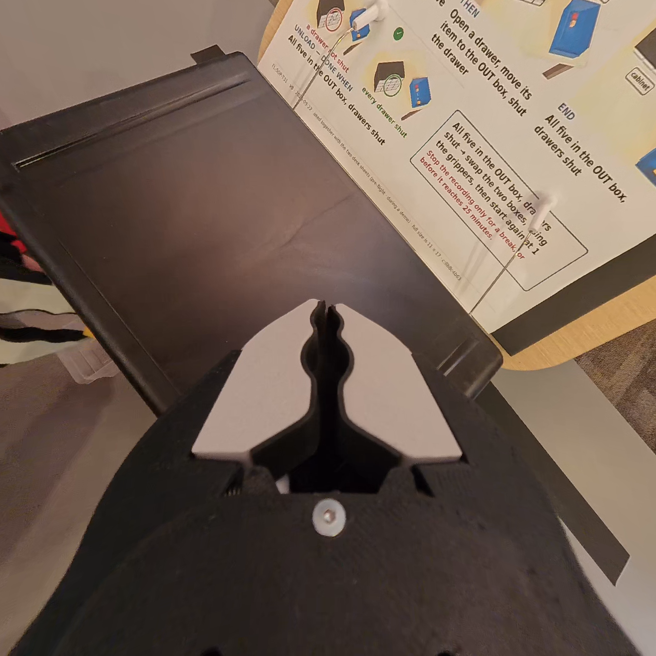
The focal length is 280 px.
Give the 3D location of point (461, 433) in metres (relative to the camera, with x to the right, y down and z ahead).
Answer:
(0.033, 0.026, 0.069)

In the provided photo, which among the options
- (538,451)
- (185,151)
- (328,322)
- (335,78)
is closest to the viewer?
(328,322)

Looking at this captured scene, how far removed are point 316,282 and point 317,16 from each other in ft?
0.678

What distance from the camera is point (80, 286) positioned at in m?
0.126

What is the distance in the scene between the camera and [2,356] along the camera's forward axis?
200mm

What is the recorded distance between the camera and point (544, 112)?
16.7 centimetres

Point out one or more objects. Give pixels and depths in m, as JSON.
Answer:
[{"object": "printed instruction sheet", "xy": [479, 124], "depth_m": 0.181}]

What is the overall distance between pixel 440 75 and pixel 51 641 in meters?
0.279

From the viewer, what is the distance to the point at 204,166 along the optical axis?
5.95 inches

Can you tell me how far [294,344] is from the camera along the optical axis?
9.7 cm

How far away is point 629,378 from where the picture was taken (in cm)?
130.5

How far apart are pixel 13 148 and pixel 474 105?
25.8 cm

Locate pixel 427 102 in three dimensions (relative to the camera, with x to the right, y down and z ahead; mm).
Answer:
(68, -154, 188)

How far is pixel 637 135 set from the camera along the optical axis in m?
0.155

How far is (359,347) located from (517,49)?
0.695 feet

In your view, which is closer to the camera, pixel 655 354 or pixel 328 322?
pixel 328 322

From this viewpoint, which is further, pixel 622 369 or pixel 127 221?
pixel 622 369

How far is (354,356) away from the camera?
3.64 inches
